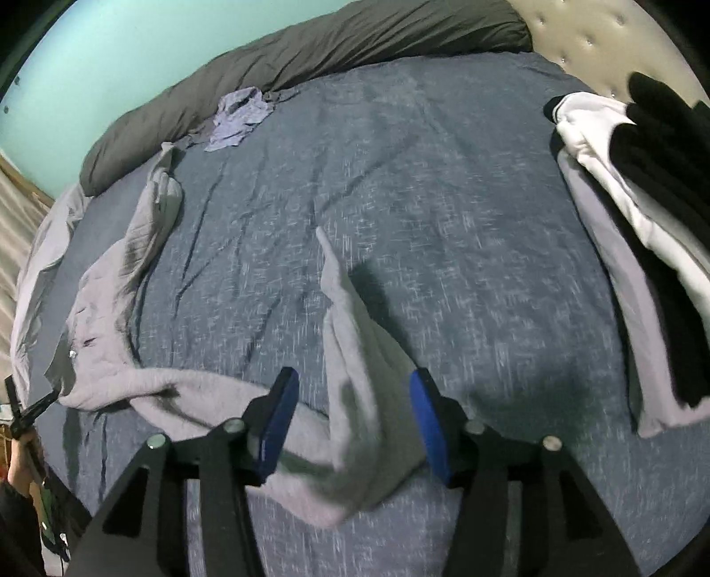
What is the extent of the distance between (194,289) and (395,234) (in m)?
0.28

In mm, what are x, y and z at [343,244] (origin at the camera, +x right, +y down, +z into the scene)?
(-12, -70, 299)

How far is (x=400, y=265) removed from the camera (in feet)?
0.88

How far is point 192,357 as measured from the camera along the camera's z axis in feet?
0.97

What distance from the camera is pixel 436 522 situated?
16.1 centimetres

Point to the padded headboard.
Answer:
[598,35]

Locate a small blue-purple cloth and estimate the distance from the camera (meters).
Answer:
(239,119), 0.517 meters

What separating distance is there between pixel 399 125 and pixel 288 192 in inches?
8.44

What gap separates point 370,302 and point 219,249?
242 mm

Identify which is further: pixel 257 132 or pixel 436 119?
pixel 257 132

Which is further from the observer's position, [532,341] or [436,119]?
[436,119]

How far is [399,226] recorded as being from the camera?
28.9 centimetres

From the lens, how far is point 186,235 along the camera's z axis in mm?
396

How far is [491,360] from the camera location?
0.20 m

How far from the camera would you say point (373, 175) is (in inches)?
13.10

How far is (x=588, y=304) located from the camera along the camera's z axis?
18.9cm

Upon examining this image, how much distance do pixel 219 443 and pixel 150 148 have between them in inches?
40.60

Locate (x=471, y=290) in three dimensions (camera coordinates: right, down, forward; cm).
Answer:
(10.8, -1.6, 23.6)

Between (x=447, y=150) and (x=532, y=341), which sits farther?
(x=447, y=150)
